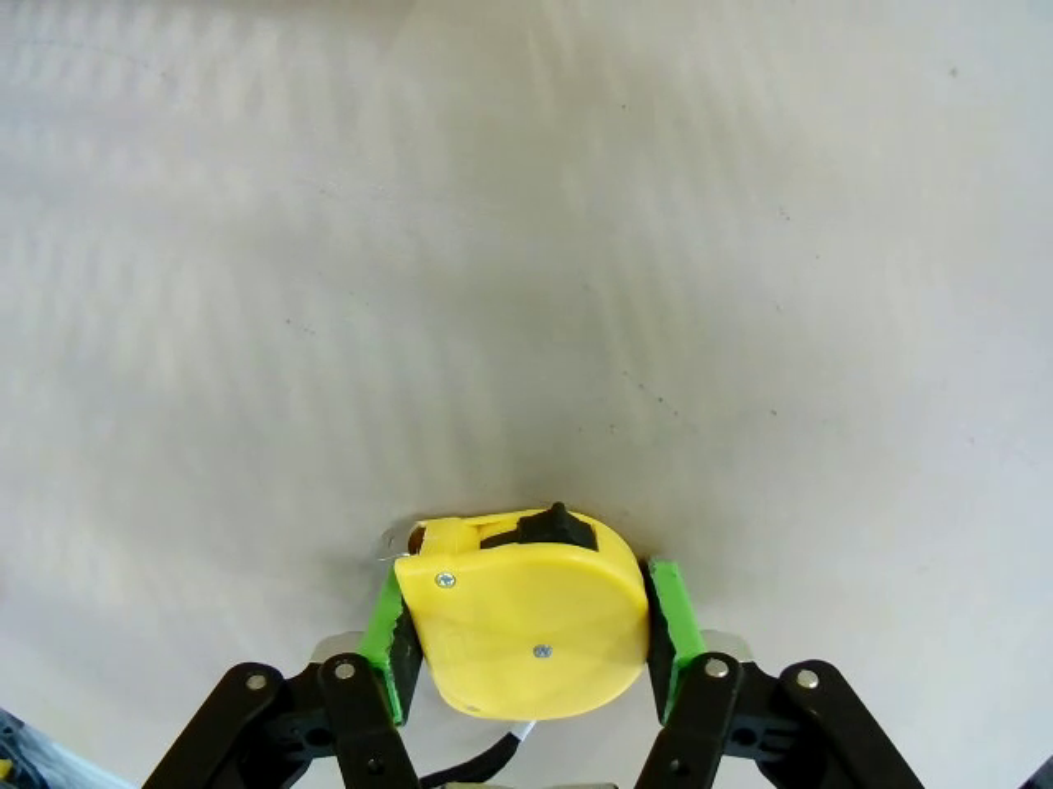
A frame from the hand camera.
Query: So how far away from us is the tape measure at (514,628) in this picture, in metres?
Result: The tape measure at (514,628) sits about 0.123 m away.
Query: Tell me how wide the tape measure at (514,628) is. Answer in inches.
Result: 2.0 in wide.
